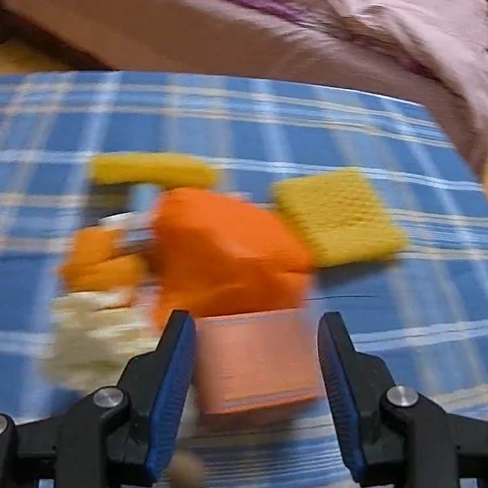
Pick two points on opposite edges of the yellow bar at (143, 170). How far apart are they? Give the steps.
Real span ≈ 7.9 cm
Opposite edges: (89, 169), (219, 172)
Apparent span = √((219 − 89)² + (172 − 169)²) = 130 px
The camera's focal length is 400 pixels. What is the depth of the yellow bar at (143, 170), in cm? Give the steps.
Depth = focal length × real span / apparent span = 400 × 7.9 / 130 = 24.3 cm
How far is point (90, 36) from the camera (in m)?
1.144
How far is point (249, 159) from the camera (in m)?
0.312
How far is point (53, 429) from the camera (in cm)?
7.0
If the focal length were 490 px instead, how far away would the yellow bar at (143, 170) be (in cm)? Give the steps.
Depth = focal length × real span / apparent span = 490 × 7.9 / 130 = 29.8 cm
